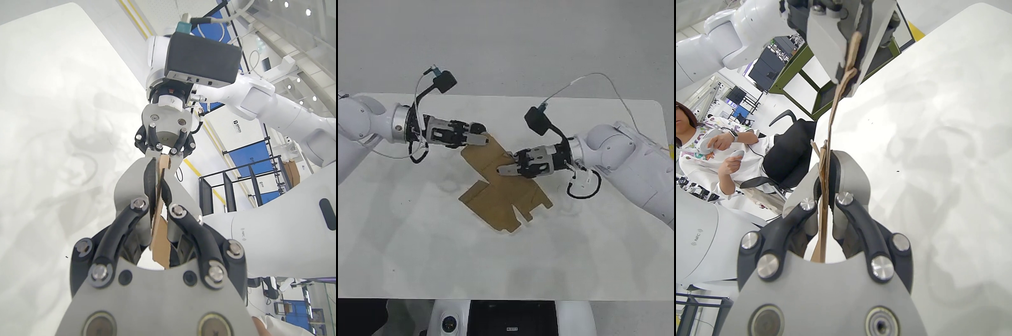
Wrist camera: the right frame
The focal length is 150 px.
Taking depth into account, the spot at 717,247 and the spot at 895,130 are 52.6 centimeters apart.
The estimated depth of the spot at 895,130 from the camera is 32.9 centimeters.
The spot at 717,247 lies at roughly 35.9 centimeters from the camera.
